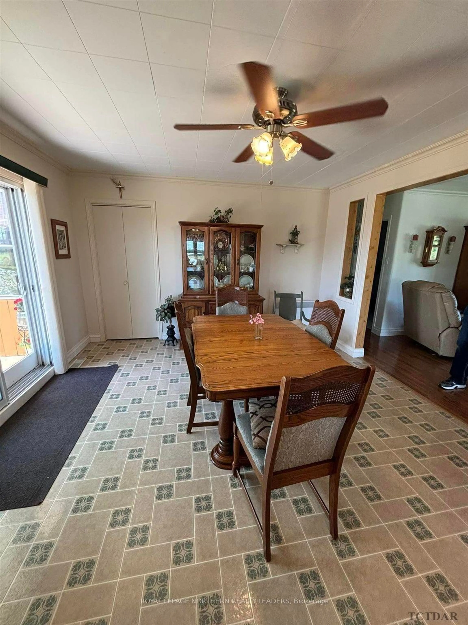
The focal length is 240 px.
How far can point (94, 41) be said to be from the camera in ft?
4.10

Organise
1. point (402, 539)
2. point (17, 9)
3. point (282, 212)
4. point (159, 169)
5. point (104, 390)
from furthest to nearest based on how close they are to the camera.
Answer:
point (282, 212) > point (159, 169) > point (104, 390) > point (402, 539) > point (17, 9)

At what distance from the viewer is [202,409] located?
7.83 feet

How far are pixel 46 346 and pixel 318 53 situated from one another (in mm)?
3639

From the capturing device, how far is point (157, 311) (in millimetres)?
3867

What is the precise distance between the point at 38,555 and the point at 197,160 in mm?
3523

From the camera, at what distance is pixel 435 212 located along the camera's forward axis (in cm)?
410

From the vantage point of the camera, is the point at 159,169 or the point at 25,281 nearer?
the point at 25,281

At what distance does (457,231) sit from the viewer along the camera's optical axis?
4234 millimetres

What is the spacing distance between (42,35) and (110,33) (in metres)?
0.36

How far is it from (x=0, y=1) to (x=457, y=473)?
3.63m

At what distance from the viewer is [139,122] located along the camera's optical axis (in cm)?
209

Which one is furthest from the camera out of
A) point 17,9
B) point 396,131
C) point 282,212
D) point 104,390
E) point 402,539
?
point 282,212

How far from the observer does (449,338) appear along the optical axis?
11.2 ft

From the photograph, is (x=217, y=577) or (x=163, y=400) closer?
(x=217, y=577)

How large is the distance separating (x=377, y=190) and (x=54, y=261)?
4107 mm

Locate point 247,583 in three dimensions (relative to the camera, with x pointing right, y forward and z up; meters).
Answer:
(0.06, 1.13, -1.25)

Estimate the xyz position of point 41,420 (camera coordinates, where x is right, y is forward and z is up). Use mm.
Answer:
(-1722, 2184, -959)

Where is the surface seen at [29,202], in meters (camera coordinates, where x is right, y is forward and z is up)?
(-2.16, 2.58, 1.16)

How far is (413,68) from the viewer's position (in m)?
1.38

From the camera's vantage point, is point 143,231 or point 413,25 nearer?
point 413,25

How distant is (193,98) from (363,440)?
2.91m

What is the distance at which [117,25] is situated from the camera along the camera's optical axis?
1.16m
